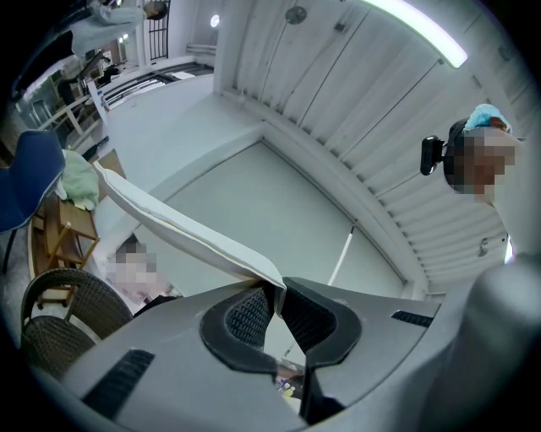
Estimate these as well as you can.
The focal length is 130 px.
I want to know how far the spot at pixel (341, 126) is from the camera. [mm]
1183 mm.
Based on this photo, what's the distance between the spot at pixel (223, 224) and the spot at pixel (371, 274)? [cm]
187.0 cm.
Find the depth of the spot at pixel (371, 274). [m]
1.338 m.
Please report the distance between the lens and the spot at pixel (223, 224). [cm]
105.8 cm.
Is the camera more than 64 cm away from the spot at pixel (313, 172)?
Yes.
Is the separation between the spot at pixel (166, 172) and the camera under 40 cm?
No.
